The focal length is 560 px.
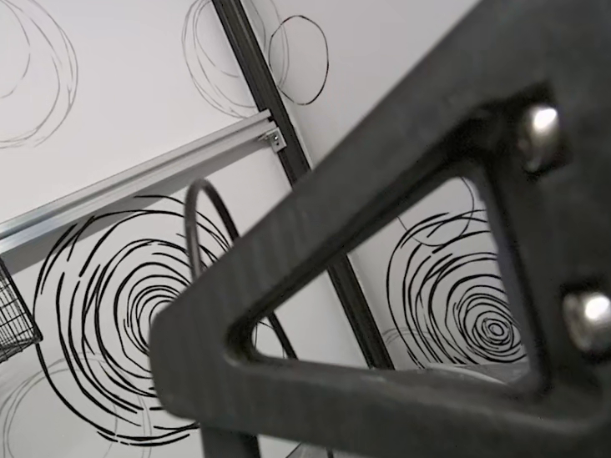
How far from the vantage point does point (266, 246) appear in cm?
8.1

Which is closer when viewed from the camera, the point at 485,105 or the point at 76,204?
the point at 485,105

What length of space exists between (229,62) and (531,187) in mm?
880

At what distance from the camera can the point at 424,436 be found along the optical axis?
0.072 meters

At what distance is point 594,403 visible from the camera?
0.065 m

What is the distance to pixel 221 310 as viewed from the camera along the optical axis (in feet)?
0.270

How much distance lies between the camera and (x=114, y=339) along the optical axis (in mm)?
684

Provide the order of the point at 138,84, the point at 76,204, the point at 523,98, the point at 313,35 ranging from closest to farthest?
the point at 523,98 < the point at 76,204 < the point at 138,84 < the point at 313,35

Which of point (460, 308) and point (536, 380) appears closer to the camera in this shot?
point (536, 380)

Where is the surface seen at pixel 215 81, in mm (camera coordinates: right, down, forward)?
(-142, -209, 877)

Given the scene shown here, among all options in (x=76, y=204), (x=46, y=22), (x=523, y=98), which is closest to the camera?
(x=523, y=98)

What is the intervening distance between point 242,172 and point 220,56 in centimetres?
17.5

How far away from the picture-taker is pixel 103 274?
0.691 metres

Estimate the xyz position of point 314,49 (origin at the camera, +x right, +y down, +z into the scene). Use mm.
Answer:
(8, -239, 847)

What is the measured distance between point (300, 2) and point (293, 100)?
132mm

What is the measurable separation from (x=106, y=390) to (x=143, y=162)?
0.959ft

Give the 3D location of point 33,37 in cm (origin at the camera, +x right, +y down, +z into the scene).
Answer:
(-34.3, -22.3, 69.4)

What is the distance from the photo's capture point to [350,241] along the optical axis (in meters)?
0.079

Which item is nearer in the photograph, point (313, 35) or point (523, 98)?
point (523, 98)

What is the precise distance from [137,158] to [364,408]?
728mm

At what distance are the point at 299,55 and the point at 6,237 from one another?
1.609 feet

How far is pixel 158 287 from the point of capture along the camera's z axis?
0.739 metres

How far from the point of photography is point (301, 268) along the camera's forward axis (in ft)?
0.264
